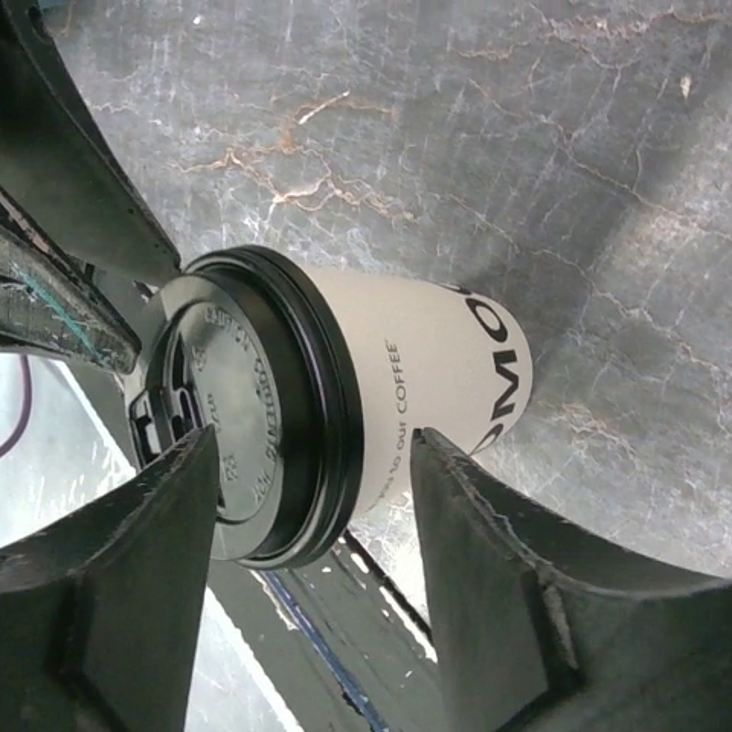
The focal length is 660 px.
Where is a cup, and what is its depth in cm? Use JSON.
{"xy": [321, 359], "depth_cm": 15.4}
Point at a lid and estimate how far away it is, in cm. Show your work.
Pixel: (244, 369)
Endpoints: (207, 257), (284, 566)
Apparent span = sqrt((284 - 207)**2 + (566 - 257)**2) = 318 px
Physical span ~ 8.5 cm
Distance = focal length * physical span / apparent span = 660 * 8.5 / 318 = 17.6 cm
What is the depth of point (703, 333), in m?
0.198
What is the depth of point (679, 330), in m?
0.203
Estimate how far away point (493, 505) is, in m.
0.097
